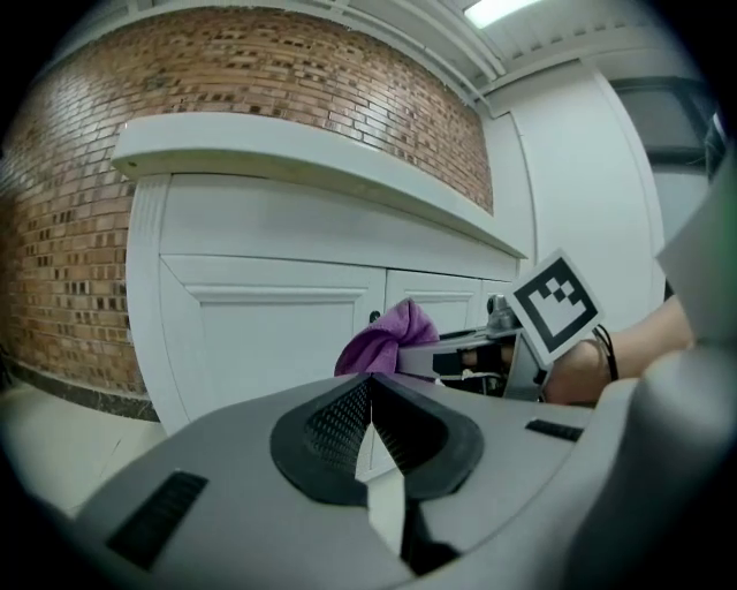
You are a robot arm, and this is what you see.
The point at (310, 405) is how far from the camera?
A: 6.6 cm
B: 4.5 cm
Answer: A
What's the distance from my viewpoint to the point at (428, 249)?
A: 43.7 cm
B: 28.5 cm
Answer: B
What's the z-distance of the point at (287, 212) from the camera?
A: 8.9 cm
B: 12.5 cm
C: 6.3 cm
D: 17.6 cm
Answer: D
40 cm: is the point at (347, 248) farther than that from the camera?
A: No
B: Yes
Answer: A
